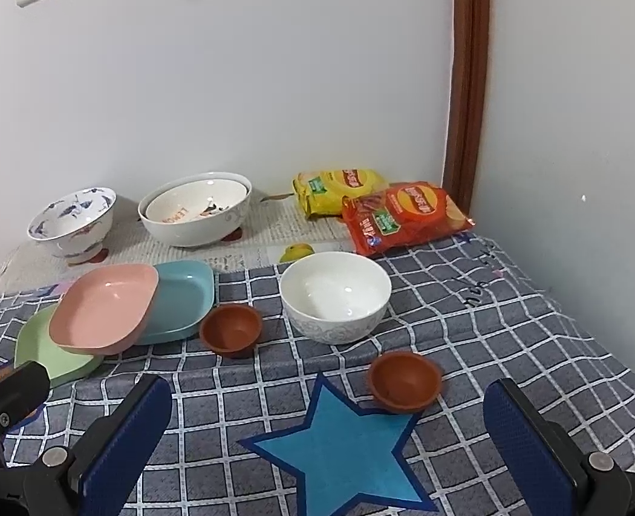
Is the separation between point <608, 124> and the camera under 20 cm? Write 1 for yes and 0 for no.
0

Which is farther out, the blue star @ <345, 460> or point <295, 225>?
point <295, 225>

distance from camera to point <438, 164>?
79.4 cm

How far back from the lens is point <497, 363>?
36.8 cm

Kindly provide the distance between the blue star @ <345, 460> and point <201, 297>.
28.5 cm

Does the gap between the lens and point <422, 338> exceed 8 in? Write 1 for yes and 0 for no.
1

